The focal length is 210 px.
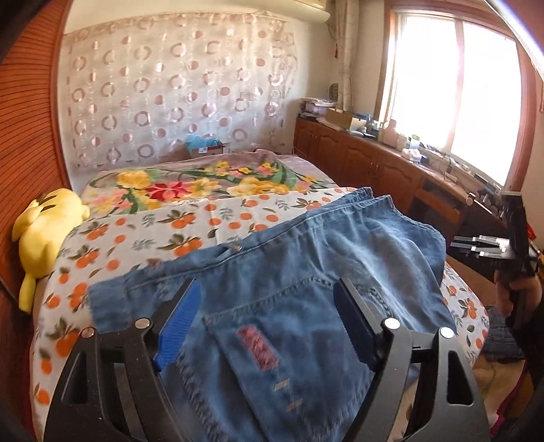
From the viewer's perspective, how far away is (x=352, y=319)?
8.5 cm

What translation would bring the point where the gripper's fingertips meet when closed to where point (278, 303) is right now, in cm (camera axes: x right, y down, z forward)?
(1.2, 3.7, 6.3)

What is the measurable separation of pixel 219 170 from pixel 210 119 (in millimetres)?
967

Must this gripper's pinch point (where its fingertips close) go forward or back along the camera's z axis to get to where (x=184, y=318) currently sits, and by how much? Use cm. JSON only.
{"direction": "back", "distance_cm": 4.0}

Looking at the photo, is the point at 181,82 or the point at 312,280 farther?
the point at 181,82

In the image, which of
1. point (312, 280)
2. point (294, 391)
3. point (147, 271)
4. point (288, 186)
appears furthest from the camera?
point (288, 186)

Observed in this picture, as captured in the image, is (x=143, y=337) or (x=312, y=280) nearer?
(x=143, y=337)

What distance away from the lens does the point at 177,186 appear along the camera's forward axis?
3.172 feet

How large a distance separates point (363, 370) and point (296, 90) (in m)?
2.35

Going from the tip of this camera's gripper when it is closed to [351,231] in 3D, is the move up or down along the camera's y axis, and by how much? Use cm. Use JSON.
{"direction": "up", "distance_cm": 2.9}

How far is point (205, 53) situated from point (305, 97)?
115.4cm

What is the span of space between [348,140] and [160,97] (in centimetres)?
166.9

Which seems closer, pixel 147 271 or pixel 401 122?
pixel 147 271

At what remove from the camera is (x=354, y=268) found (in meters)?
0.24

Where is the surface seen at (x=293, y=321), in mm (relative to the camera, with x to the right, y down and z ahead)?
(23, 82, 172)

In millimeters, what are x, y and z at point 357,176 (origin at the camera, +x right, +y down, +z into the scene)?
(743, -418, 1564)

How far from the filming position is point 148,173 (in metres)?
1.01

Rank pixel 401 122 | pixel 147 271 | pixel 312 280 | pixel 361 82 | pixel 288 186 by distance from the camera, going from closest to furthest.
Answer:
pixel 147 271
pixel 312 280
pixel 288 186
pixel 401 122
pixel 361 82

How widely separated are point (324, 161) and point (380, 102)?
839 millimetres

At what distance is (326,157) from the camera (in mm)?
1825

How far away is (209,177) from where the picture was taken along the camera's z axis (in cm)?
105.3

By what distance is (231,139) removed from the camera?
191.7cm

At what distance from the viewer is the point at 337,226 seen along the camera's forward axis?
1.025 ft

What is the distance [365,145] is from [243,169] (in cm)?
98.7

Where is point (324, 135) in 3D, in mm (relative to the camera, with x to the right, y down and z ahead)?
(545, -870, 1782)

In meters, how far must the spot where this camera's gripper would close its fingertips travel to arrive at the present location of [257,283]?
0.09

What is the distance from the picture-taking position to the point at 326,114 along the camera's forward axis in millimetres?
1731
